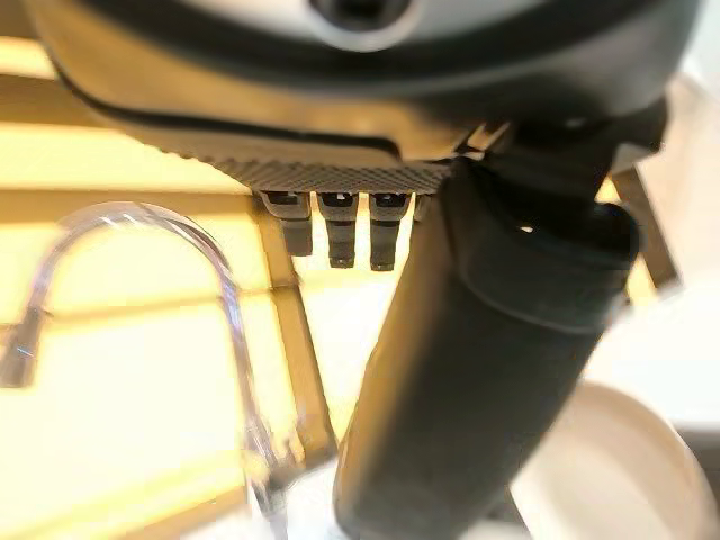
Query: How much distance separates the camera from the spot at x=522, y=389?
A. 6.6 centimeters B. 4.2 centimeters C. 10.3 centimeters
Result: A
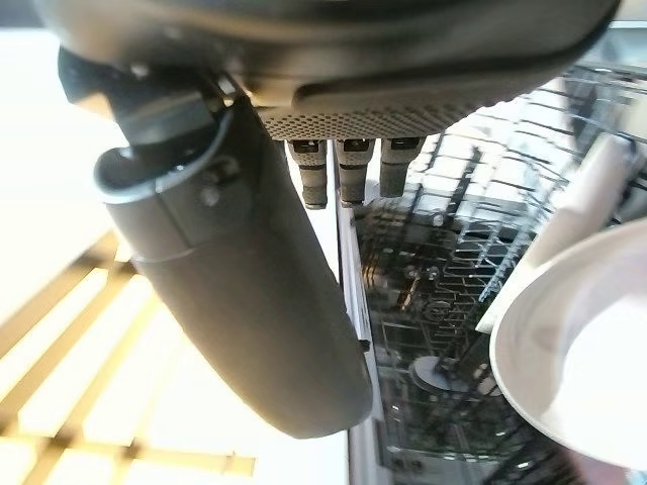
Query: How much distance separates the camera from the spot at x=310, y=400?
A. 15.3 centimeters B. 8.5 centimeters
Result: B
